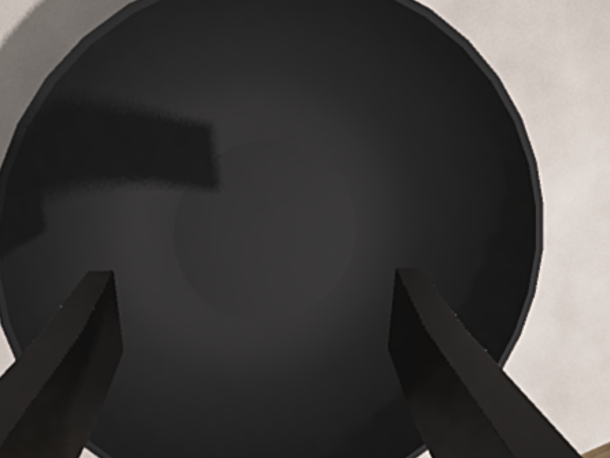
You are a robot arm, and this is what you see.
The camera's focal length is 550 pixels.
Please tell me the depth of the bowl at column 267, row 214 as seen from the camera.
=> About 23.2 centimeters.
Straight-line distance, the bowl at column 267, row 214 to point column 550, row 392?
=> About 17.1 centimeters.
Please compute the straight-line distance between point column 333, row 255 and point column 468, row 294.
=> About 5.7 centimeters.
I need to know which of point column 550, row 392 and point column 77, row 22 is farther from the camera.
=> Point column 550, row 392.
